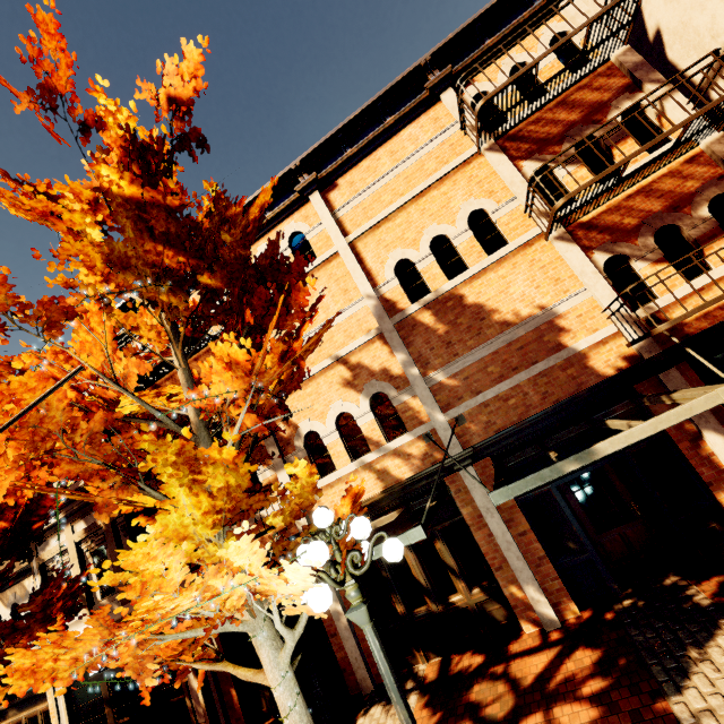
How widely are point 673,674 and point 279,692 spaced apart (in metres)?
4.85

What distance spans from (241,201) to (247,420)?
4.67 meters

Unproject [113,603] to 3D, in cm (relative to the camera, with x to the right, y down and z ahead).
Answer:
(-703, 683, 1024)

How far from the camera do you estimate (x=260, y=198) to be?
6.20 meters

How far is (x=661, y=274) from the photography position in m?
6.82

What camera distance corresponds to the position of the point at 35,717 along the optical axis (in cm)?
1088

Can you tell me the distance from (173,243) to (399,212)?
5722mm

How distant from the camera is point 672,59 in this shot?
838 cm

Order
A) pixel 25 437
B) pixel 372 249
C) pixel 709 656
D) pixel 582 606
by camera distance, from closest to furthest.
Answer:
pixel 25 437
pixel 709 656
pixel 582 606
pixel 372 249

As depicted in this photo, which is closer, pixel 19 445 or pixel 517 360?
pixel 19 445

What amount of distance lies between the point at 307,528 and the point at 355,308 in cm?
557

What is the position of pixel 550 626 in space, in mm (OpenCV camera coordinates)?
(3413, 4786, 6559)

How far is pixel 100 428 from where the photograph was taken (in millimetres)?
4000

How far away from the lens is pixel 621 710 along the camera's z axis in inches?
174

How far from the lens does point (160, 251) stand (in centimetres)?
481

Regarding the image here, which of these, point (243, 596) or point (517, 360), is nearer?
point (243, 596)

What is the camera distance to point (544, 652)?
6086 millimetres

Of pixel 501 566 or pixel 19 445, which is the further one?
pixel 501 566

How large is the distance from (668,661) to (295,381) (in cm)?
680

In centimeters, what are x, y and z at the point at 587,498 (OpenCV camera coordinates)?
(486, 294, 780)

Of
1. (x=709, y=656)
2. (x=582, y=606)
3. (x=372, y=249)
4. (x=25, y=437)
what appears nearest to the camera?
(x=25, y=437)

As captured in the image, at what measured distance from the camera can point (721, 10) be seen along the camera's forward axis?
6984mm

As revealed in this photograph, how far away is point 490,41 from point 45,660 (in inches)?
499
